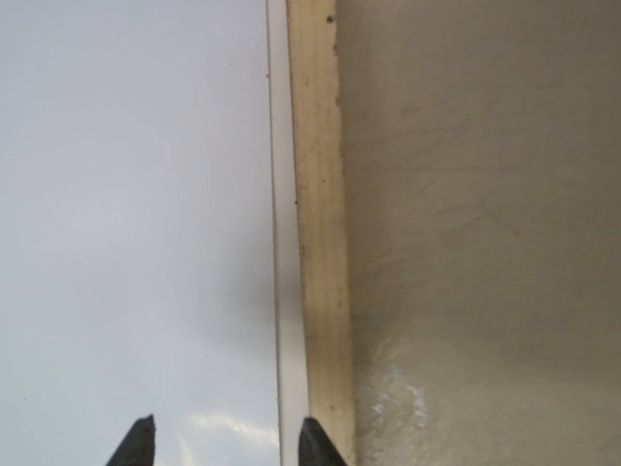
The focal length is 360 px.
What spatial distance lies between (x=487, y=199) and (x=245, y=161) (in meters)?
0.08

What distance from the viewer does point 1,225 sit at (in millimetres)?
145

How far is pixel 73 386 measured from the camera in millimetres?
144

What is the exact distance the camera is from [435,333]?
0.14m

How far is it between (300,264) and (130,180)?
7.9 centimetres

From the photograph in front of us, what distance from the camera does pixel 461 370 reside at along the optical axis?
13.9cm

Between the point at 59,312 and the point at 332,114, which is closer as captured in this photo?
the point at 332,114

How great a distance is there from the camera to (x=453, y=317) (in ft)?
0.46

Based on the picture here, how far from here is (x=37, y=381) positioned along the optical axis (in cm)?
14.5

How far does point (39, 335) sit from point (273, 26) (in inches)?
6.34

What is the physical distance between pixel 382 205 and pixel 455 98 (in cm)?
4.1

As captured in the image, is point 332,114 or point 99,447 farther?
point 99,447

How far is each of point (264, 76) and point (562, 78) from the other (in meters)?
0.10

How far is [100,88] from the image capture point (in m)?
0.14

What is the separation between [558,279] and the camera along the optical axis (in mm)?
138

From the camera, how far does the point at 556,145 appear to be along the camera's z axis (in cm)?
13.8

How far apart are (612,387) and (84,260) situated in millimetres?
192

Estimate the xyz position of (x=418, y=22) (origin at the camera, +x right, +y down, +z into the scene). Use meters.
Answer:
(0.035, -0.068, 0.139)

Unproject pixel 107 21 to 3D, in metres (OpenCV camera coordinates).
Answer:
(-0.086, -0.085, 0.141)

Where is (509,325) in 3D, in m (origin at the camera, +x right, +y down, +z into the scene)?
(0.063, 0.029, 0.138)
